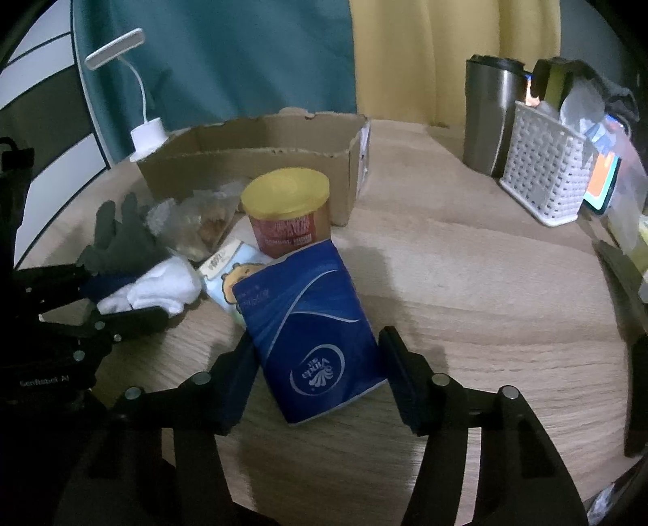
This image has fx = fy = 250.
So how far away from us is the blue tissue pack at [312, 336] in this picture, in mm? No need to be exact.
~103 millimeters
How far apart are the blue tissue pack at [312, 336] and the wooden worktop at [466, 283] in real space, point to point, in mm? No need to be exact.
~128 millimeters
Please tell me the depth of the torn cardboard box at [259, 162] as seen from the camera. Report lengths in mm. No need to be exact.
~181 millimeters
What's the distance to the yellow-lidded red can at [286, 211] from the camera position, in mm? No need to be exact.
~137 millimeters
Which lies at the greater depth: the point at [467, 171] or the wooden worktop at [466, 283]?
the point at [467, 171]
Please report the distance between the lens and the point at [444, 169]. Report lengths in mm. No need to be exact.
~287 millimeters
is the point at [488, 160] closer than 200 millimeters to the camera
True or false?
false
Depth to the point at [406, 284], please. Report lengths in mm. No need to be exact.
~169 millimeters
